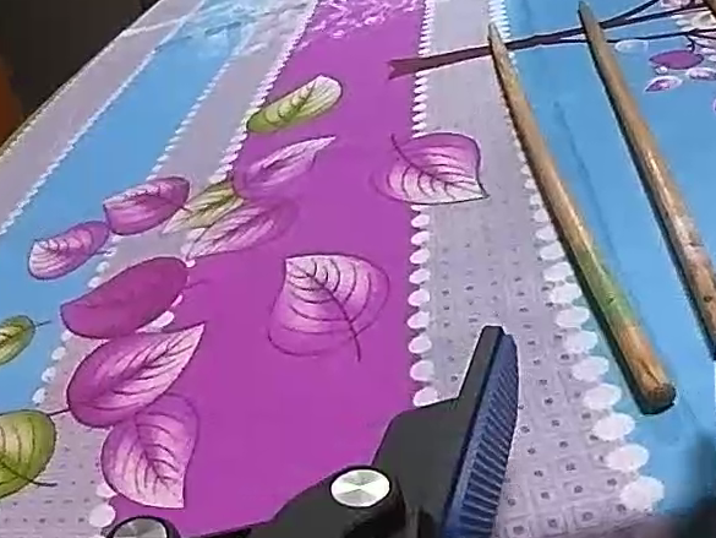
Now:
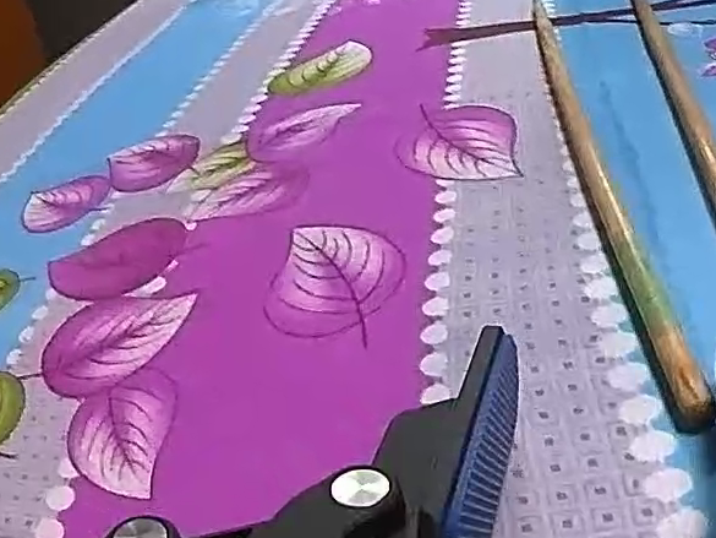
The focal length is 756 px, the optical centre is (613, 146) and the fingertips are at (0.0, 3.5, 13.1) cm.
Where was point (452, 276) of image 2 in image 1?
[431, 292]
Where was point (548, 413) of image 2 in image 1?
[523, 405]
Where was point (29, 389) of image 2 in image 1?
[59, 423]
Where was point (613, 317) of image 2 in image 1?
[575, 318]
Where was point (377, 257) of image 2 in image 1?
[364, 280]
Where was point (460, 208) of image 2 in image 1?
[435, 230]
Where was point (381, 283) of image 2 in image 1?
[369, 303]
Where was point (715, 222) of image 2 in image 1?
[662, 228]
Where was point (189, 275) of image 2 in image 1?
[194, 308]
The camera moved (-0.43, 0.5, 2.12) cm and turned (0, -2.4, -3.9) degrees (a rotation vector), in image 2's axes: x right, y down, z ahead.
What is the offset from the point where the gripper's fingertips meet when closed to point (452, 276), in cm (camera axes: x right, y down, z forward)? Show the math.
Match in image 1: (431, 292)
Lens distortion: small
Without the rotation = (431, 292) rotated by (0, 2.4, 3.9) degrees = (455, 279)
Parallax in x = 455 - 452 = 3 px, too small to triangulate
Depth by eye ≈ 16.7 cm
Right of the camera ≈ -3.7 cm
Down from the camera ≈ 3.0 cm
Offset = (right, down, depth) - fingertips = (-3.7, 3.0, 16.7) - (0.0, 3.5, 13.1) = (-3.7, -0.5, 3.6) cm
Between the fingers? no
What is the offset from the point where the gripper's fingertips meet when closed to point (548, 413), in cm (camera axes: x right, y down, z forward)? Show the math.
Match in image 1: (523, 405)
Lens distortion: too large to triangulate
Depth by eye ≈ 12.9 cm
Right of the camera ≈ -1.2 cm
Down from the camera ≈ 4.8 cm
Offset = (right, down, depth) - fingertips = (-1.2, 4.8, 12.9) - (0.0, 3.5, 13.1) = (-1.2, 1.3, -0.2) cm
Between the fingers? maybe
